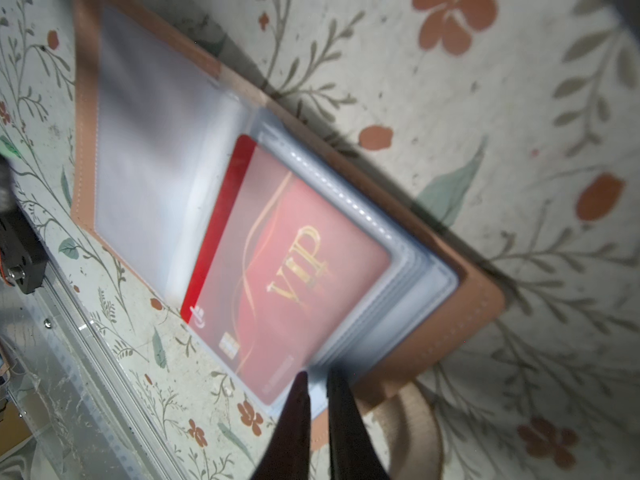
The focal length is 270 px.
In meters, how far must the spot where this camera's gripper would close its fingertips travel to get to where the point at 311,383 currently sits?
0.003

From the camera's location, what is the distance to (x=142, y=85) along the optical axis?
92 millimetres

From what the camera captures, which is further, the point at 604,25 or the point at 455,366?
the point at 455,366

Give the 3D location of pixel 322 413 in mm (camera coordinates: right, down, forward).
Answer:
(1, 61, 102)

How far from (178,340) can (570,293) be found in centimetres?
17.0

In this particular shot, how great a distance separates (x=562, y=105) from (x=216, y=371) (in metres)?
0.164

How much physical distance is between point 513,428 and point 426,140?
7.9cm

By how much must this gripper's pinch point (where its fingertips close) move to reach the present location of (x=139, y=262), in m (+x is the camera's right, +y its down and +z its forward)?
(-0.082, -0.039, 0.029)

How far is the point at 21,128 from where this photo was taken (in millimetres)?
174

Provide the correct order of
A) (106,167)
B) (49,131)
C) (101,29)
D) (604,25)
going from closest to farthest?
(604,25)
(101,29)
(106,167)
(49,131)

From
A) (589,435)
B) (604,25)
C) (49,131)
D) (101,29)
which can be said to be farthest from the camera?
(49,131)

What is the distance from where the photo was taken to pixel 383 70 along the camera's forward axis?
0.067 meters

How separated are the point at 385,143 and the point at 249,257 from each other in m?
0.054

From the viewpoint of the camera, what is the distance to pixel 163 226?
10.8cm

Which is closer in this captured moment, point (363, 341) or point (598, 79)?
point (598, 79)

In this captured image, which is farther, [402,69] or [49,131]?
[49,131]

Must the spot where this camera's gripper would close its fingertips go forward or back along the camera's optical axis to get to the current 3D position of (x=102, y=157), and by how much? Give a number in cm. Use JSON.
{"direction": "forward", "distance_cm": 1.7}

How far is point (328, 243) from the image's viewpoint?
0.248 feet

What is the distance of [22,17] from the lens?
137 mm

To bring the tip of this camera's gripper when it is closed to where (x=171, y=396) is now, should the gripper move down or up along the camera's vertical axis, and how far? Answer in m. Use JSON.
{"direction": "down", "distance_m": 0.047}

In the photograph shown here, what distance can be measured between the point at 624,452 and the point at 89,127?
197mm

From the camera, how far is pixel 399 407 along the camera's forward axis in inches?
3.44

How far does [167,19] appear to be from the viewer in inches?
3.68

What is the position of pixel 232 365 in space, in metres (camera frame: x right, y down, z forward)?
(-0.036, 0.049, 0.113)

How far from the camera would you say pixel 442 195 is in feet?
0.225

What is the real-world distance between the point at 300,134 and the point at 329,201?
0.022m

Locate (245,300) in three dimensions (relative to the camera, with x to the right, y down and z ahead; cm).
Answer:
(-2.7, 2.0, 9.7)
